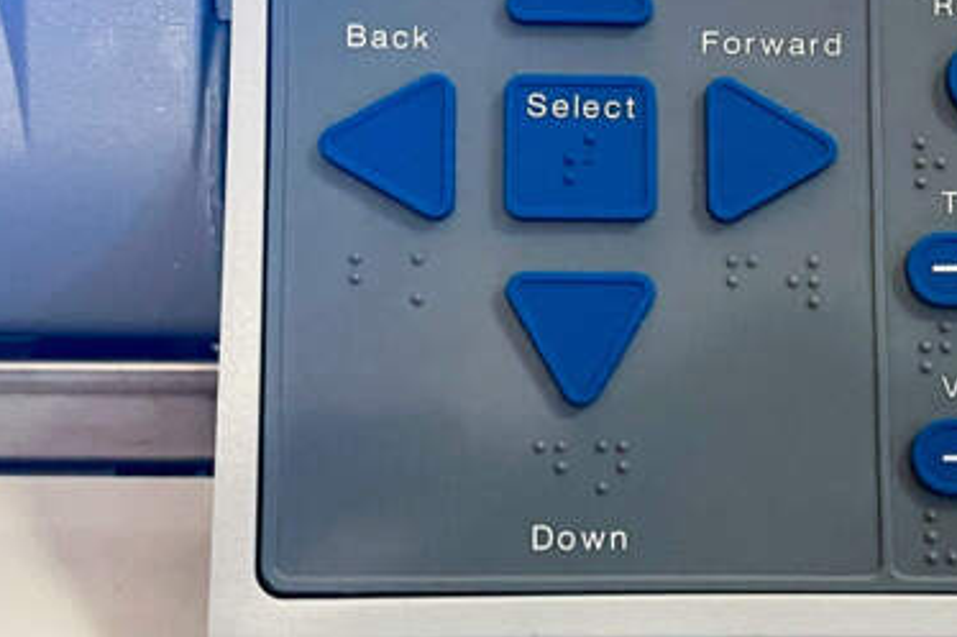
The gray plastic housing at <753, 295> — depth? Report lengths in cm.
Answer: 26.7
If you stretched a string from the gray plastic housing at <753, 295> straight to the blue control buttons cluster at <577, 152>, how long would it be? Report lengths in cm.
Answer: 2.4
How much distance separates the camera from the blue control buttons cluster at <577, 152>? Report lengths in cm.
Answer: 26.8
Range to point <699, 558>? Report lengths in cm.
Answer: 26.2
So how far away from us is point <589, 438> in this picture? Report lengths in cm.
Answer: 26.4
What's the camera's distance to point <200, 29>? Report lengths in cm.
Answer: 27.8
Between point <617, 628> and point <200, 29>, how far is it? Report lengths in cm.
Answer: 8.0
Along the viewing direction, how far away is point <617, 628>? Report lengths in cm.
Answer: 25.8
